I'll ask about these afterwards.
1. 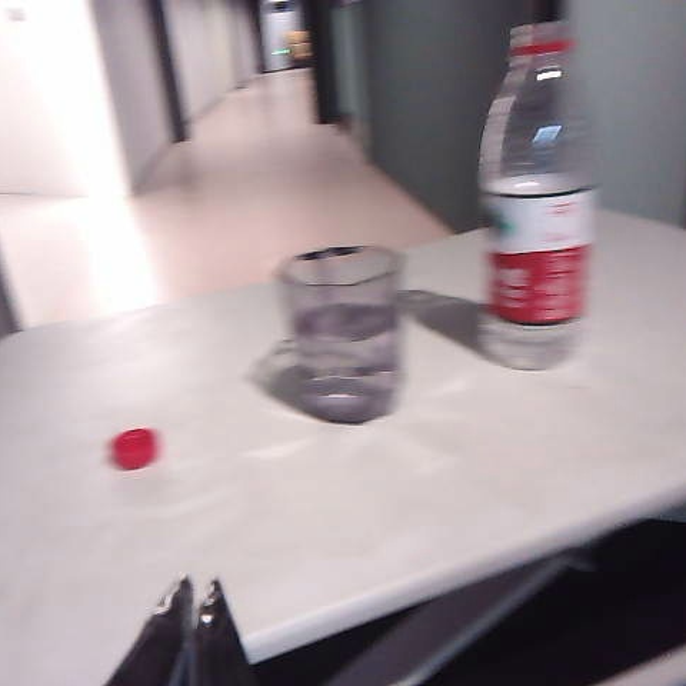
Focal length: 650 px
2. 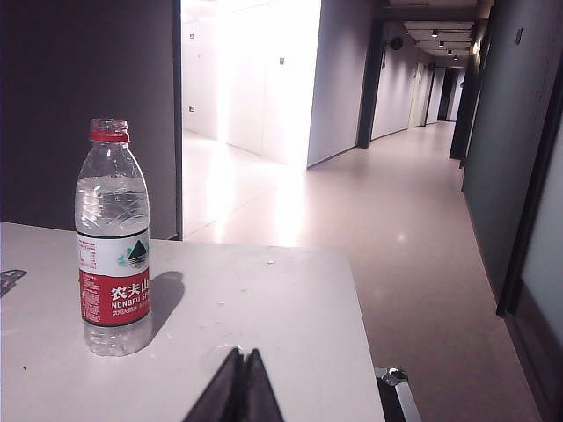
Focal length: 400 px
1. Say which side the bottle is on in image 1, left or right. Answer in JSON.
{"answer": "right"}
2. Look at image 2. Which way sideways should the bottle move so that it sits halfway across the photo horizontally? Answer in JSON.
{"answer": "right"}
